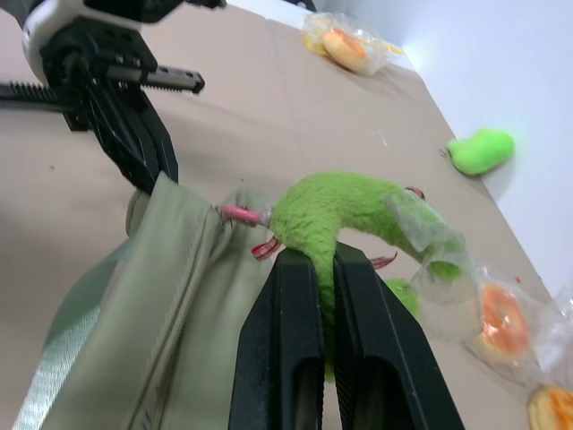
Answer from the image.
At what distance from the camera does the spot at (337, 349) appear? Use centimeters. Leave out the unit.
7.2
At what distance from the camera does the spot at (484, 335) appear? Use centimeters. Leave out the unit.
38.6
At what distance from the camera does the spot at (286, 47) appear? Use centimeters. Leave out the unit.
64.2
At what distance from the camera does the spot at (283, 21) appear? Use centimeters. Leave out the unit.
69.2
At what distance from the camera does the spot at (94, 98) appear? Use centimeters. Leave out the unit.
17.8
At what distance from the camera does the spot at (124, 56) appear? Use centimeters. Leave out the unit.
17.9
